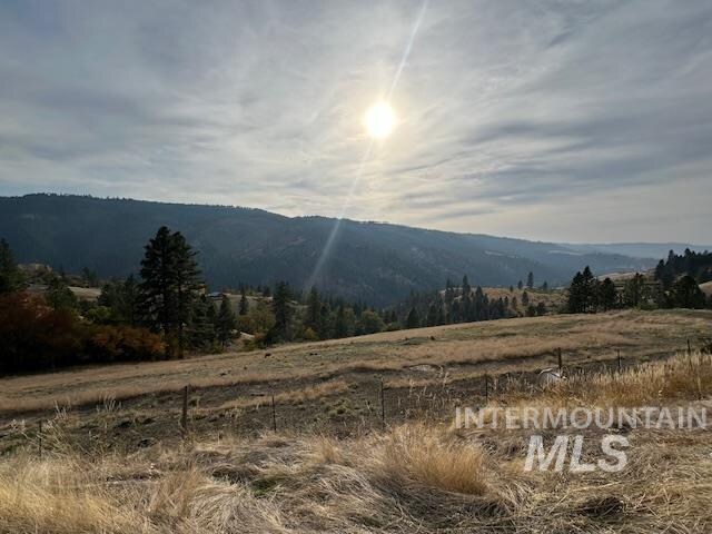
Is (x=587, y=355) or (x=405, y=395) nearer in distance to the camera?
(x=405, y=395)

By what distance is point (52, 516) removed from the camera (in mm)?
2988

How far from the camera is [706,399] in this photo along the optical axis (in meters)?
6.16

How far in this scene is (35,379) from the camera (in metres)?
36.7

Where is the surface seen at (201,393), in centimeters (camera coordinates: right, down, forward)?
(-704, 577, 2014)

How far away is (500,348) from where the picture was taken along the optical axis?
28.9 m

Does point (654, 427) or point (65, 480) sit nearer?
point (65, 480)

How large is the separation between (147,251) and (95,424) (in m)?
32.4

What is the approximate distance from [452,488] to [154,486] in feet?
8.12

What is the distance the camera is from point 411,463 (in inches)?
151

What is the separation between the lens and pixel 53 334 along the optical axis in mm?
44188

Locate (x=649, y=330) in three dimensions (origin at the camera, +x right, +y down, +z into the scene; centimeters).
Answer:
(2515, 549, 3781)

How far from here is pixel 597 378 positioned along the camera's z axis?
867cm

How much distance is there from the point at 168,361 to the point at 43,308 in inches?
571

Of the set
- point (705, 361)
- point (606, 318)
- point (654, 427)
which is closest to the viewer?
point (654, 427)

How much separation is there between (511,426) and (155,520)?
415 centimetres

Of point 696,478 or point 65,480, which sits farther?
point 65,480

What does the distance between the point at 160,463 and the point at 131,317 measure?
185 feet

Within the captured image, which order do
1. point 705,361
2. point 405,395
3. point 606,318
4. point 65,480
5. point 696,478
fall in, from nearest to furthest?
point 696,478, point 65,480, point 705,361, point 405,395, point 606,318

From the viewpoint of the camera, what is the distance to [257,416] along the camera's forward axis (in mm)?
14234

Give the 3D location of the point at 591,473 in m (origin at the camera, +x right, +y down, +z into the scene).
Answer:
(1.99, 1.75, 3.73)

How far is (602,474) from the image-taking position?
3.70 meters

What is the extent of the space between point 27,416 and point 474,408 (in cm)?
1918
